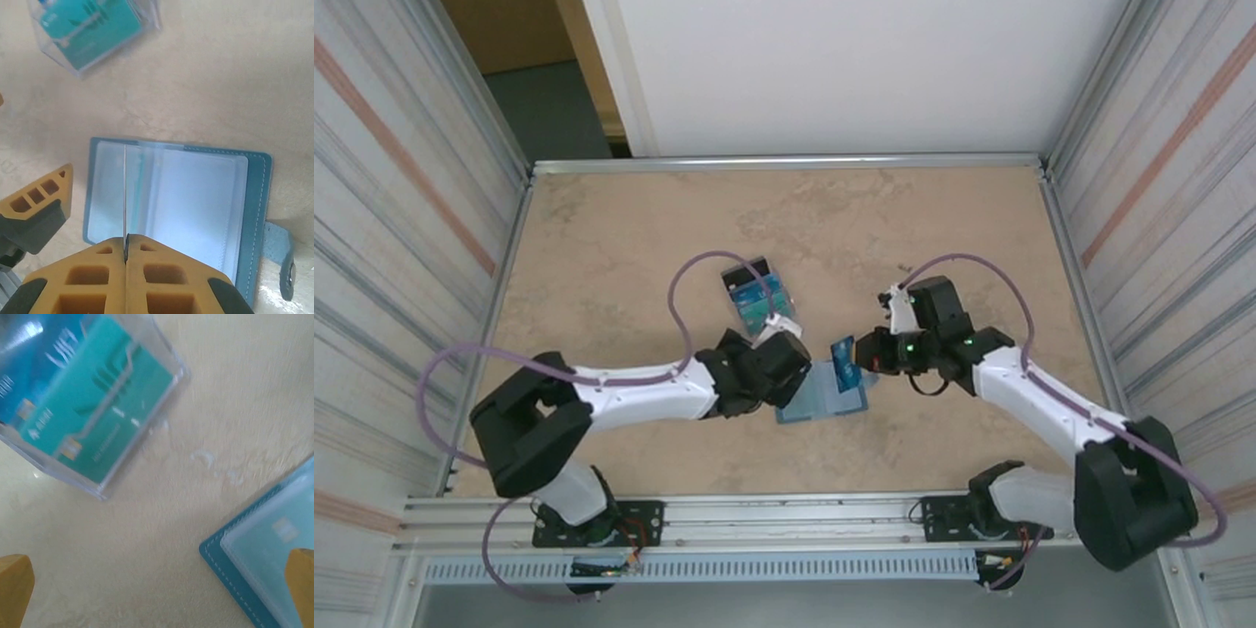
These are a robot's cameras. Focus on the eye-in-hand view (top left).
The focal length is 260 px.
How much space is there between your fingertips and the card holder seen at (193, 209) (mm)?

roughly 99 mm

